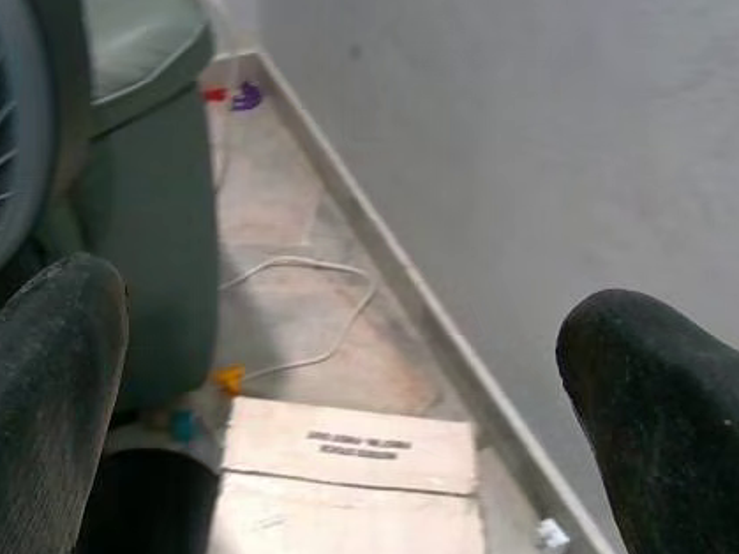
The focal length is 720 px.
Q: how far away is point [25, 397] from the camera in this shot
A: 6.4cm
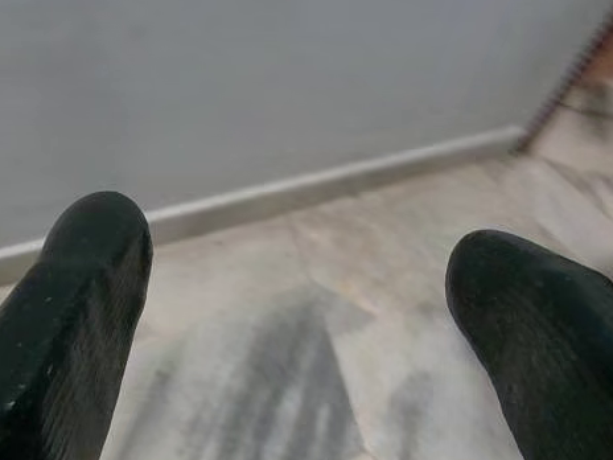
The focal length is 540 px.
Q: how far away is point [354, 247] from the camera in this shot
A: 112.1cm
